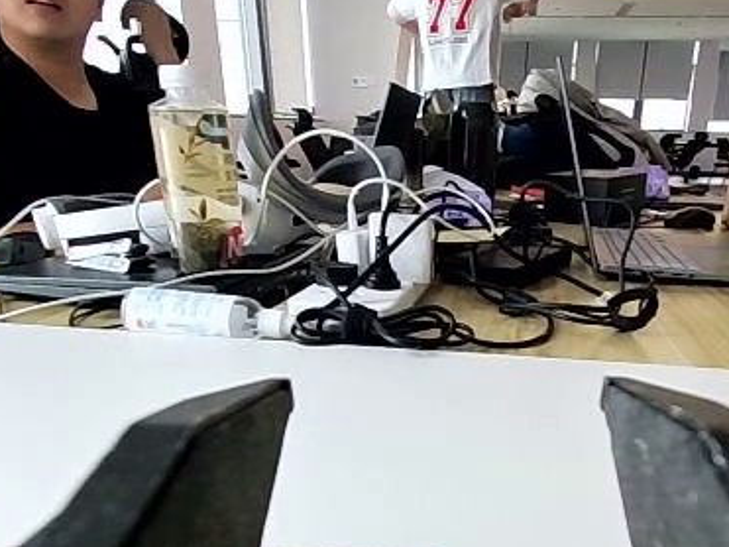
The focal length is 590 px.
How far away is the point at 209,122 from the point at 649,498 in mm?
558

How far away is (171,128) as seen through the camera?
1.898 feet

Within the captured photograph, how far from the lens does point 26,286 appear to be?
2.011 feet

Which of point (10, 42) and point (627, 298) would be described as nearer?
point (627, 298)

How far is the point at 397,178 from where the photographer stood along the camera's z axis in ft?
2.23

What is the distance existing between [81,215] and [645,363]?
1.967 feet

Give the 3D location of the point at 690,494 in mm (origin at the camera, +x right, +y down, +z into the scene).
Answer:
(38, 26, 63)

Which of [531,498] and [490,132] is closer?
[531,498]

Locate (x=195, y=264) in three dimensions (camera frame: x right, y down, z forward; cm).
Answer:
(-15.9, -0.6, 60.3)

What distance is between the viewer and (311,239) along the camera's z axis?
69.5 cm

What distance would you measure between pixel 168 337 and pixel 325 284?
0.14m

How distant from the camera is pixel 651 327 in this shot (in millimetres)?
524

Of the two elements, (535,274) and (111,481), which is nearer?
(111,481)

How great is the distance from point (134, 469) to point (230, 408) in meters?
0.02

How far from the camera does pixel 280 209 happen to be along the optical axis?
658 millimetres

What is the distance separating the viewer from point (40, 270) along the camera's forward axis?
25.57 inches

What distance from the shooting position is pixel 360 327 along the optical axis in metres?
0.46

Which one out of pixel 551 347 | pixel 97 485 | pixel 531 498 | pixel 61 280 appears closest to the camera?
pixel 97 485

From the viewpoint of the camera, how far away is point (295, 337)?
471mm

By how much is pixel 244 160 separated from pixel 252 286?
0.12 meters

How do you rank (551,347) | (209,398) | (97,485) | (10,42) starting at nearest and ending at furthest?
(97,485)
(209,398)
(551,347)
(10,42)

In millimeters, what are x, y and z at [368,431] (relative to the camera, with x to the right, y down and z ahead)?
(2, 87, 323)

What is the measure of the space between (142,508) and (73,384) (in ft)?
1.25
